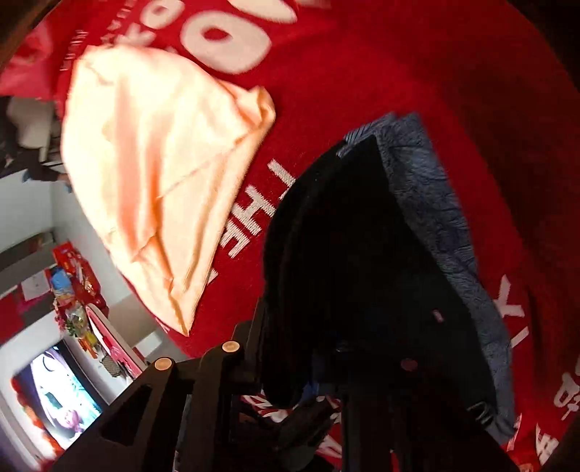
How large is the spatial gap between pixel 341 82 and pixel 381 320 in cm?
19.2

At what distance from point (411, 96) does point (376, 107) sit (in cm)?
3.1

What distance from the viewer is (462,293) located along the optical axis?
0.474 ft

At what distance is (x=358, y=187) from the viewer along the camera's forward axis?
0.469ft

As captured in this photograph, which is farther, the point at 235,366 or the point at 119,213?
the point at 119,213

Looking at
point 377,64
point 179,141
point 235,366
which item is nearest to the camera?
point 235,366

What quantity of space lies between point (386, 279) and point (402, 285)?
1.5 centimetres

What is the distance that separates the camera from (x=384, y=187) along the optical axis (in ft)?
0.47

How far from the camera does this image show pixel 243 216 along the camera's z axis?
0.18 m

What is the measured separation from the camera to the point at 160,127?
180 millimetres

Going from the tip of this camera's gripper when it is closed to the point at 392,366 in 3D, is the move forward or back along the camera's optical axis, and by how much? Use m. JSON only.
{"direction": "back", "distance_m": 0.065}

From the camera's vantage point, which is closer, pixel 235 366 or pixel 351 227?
pixel 235 366

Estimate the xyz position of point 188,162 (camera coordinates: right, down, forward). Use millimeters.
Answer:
(-91, -74, 179)

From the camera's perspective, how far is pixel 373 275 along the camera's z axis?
160 millimetres

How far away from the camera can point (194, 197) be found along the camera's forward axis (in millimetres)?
186

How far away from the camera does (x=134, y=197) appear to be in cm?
21.1

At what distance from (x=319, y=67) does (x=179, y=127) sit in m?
0.14

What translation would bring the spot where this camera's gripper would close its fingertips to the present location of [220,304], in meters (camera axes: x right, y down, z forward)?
(-0.071, 0.025, 0.087)

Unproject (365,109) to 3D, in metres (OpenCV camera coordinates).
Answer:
(0.056, -0.099, 0.137)

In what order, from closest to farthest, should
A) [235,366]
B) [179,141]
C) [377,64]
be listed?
1. [235,366]
2. [377,64]
3. [179,141]

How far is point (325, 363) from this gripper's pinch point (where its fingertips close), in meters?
0.06

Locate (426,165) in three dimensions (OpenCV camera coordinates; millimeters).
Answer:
(97, -55, 129)

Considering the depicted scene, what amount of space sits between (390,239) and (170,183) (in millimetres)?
201

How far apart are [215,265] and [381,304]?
151 millimetres

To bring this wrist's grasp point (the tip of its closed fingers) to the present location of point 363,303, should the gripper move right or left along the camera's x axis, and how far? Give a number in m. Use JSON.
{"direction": "right", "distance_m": 0.057}

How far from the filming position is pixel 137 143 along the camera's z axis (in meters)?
0.20

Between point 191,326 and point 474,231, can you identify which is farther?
point 191,326
